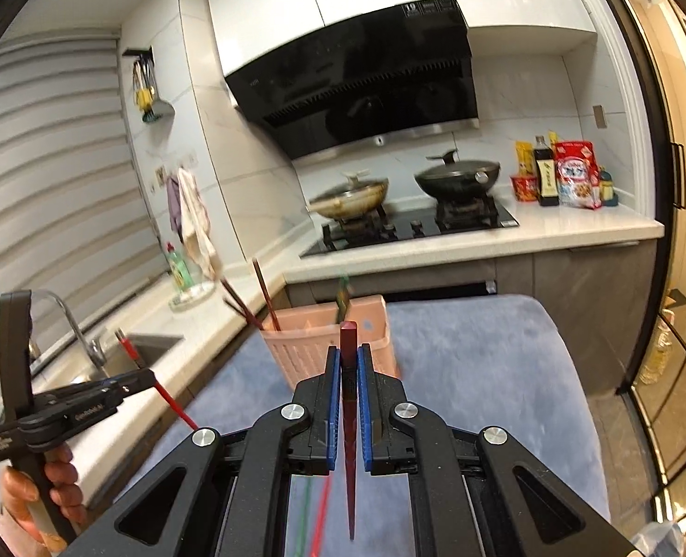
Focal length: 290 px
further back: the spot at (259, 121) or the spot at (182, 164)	The spot at (259, 121)
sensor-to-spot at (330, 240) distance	108.9 centimeters
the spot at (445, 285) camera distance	81.2 centimeters
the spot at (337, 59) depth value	78.7 centimeters
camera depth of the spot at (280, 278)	95.1 centimeters
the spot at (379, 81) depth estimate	89.5 centimeters
